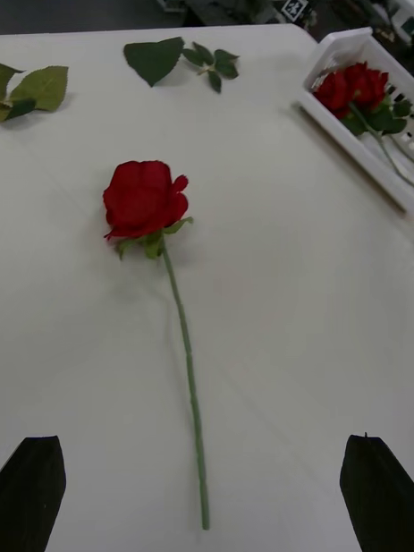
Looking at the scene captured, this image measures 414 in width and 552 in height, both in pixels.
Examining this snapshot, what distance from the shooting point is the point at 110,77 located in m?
0.460

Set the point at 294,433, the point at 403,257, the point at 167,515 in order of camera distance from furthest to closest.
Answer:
1. the point at 403,257
2. the point at 294,433
3. the point at 167,515

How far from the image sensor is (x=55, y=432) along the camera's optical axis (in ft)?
0.808

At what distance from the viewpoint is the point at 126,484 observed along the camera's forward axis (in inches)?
9.88

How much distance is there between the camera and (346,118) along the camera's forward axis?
673 millimetres

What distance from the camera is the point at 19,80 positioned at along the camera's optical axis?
15.04 inches

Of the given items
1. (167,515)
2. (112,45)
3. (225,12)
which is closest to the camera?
(167,515)

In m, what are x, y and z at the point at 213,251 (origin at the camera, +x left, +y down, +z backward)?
(-0.007, -0.027, -0.396)

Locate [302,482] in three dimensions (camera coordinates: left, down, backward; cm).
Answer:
(-8.6, 18.6, -31.4)

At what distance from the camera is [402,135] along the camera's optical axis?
79.3 centimetres

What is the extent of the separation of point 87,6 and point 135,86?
1934 millimetres

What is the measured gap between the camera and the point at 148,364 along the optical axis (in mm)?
301

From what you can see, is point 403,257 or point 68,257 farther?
point 403,257

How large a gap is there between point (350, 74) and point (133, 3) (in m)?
2.064

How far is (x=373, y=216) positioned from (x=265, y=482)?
0.481m

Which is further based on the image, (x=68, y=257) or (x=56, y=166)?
(x=56, y=166)

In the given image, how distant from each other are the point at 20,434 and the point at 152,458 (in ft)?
0.316

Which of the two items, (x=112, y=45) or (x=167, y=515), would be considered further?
(x=112, y=45)

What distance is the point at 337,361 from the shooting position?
1.324ft

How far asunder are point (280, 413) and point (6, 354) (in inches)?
9.60

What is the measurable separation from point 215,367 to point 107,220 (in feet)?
0.572

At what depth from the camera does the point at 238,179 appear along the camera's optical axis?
48.1 centimetres

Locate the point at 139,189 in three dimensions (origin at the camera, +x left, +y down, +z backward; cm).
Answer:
(5.9, -7.6, -30.7)
